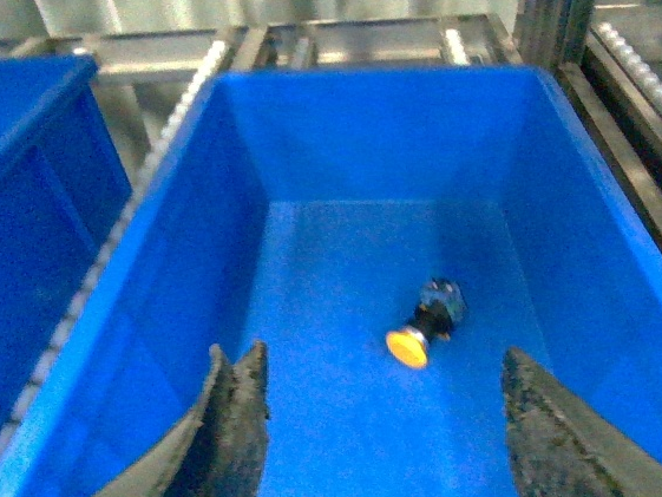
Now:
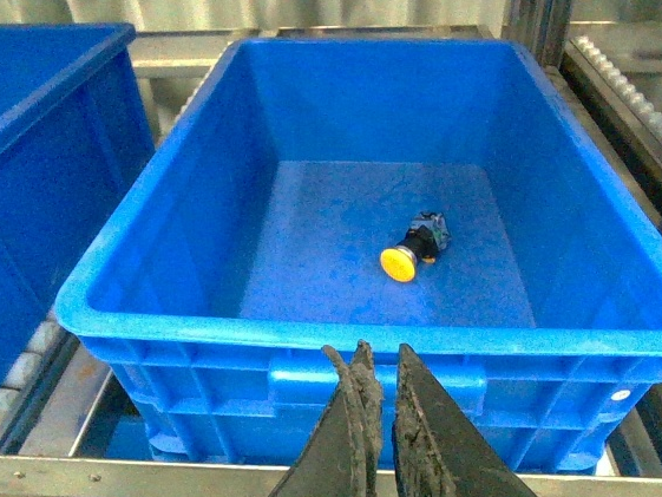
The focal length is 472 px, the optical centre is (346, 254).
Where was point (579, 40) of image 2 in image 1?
[602, 27]
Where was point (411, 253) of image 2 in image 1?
[421, 336]
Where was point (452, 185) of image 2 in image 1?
[465, 230]
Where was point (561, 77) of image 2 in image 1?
[581, 76]
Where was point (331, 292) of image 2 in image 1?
[330, 382]
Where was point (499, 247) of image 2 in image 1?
[521, 316]
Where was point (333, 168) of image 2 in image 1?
[330, 207]
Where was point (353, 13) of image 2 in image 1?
[349, 1]
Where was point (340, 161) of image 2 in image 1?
[338, 198]
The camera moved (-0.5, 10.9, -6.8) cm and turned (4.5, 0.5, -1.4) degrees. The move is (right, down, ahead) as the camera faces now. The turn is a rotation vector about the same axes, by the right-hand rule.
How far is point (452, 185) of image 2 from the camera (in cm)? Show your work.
Match in image 1: (465, 230)
Lens distortion: small
With the camera's turn undone = (465, 230) rotated by (-4.5, -0.5, 1.4) degrees = (461, 270)
Shift in y = 270 - 185 = 85 px
Pixels from centre = 270 - 254 = 16 px
Depth = (focal length * move down - pixels from centre * move ahead) / shift = (472 * 10.9 - 16 * (-6.8)) / 85 = (5144.8 - (-108.8)) / 85 = 5253.6 / 85 = 61.8 cm
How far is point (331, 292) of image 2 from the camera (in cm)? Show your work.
Match in image 1: (330, 382)
Lens distortion: small
With the camera's turn undone = (330, 382) rotated by (-4.5, -0.5, 1.4) degrees = (322, 422)
Shift in y = 422 - 292 = 130 px
Pixels from centre = 422 - 254 = 168 px
Depth = (focal length * move down - pixels from centre * move ahead) / shift = (472 * 10.9 - 168 * (-6.8)) / 130 = (5144.8 - (-1142.4)) / 130 = 6287.2 / 130 = 48.4 cm
